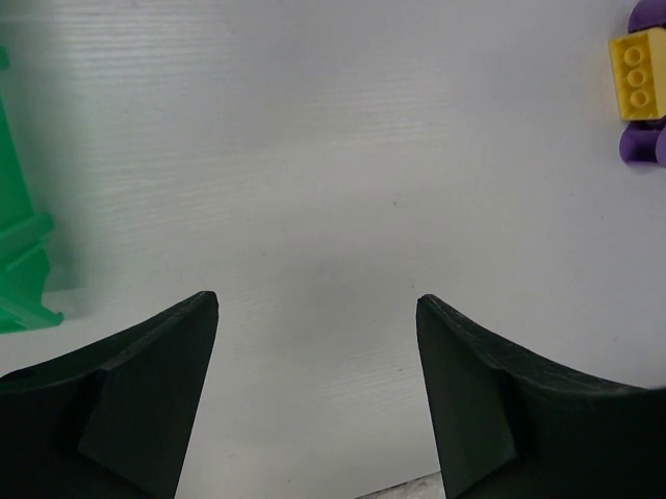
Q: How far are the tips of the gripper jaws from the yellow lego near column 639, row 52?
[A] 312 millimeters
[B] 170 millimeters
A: A
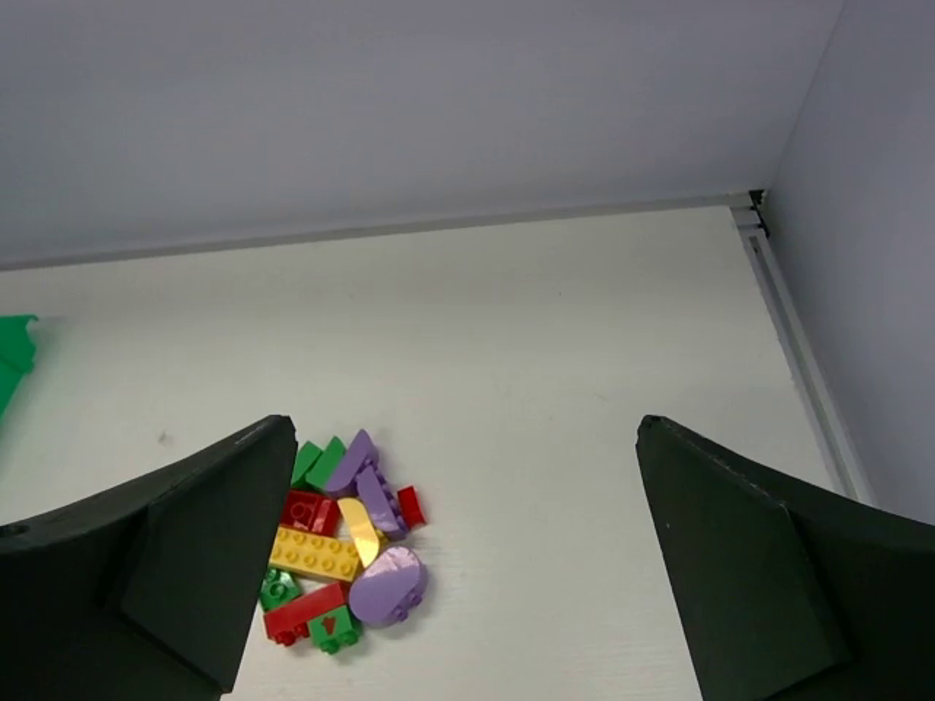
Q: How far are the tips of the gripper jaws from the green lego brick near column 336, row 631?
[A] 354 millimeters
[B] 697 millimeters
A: A
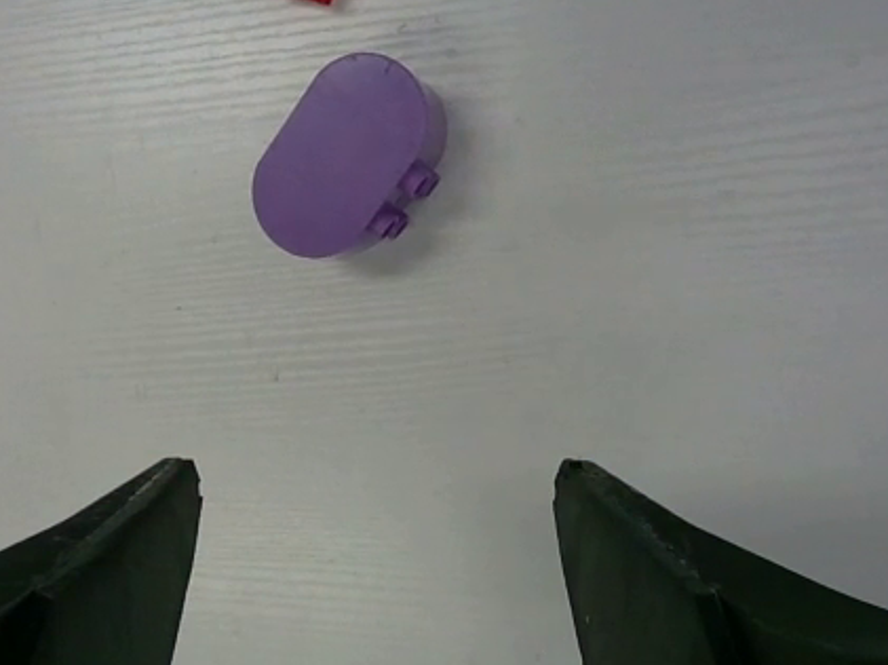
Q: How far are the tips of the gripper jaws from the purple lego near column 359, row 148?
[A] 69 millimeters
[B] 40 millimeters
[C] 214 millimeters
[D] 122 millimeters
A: D
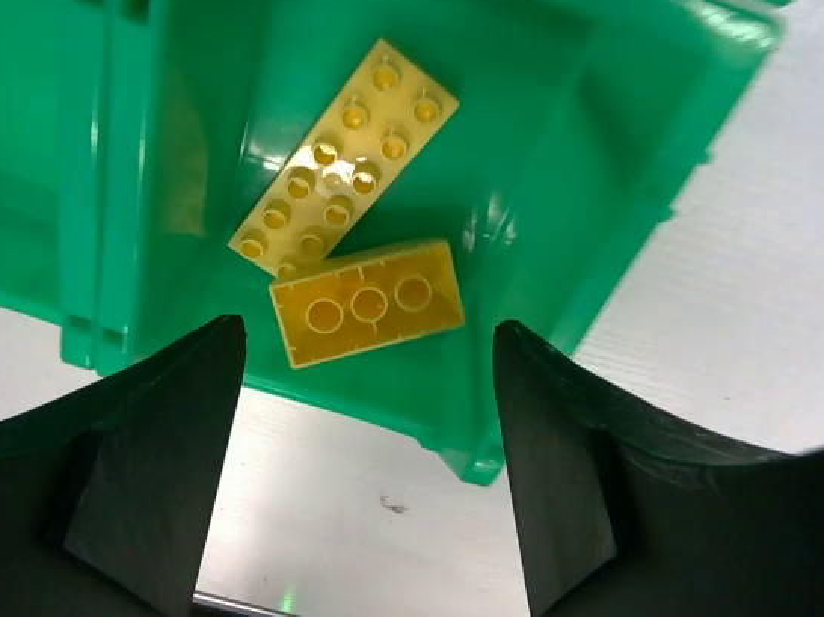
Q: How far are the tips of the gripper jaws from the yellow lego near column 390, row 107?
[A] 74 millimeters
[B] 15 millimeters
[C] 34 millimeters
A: A
